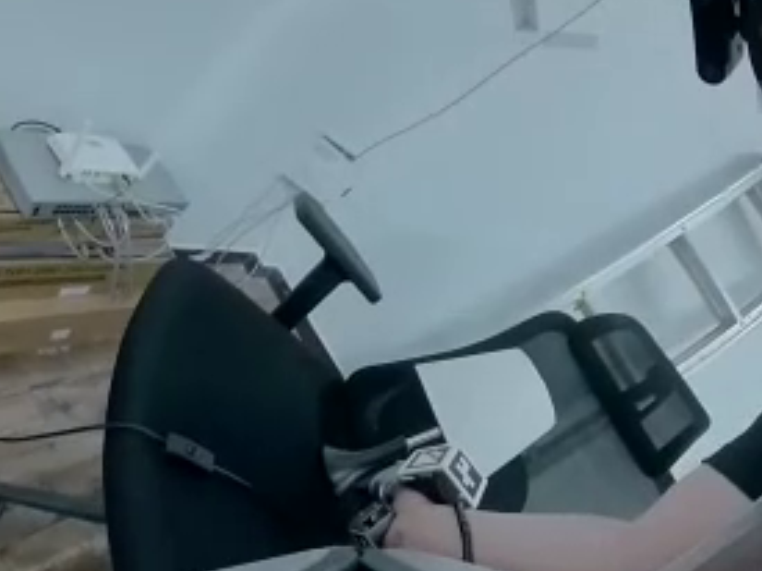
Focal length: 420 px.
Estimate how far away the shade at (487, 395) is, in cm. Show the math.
True span ~ 15.6 cm
Edges: (469, 359), (516, 453)
Span in the image = sqrt((516 - 469)**2 + (453 - 359)**2) = 105 px
Depth = focal length * true span / span in the image = 420 * 15.6 / 105 = 62.4 cm
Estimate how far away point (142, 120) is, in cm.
89.8
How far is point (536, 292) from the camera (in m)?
1.372
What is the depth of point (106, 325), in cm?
97.2
